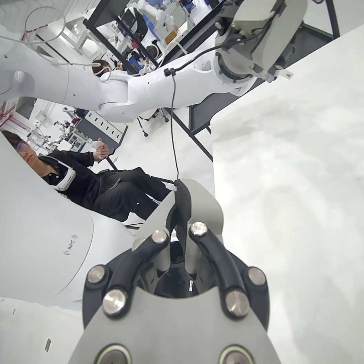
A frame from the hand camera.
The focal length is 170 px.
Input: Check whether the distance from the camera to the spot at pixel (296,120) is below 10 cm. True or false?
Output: false
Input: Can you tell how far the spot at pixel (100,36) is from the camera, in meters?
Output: 0.663
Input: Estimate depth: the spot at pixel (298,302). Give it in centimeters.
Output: 19.8
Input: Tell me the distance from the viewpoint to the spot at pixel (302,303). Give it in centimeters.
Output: 19.5
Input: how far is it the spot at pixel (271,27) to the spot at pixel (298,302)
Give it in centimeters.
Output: 28.7
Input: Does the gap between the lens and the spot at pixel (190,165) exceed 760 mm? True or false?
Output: true
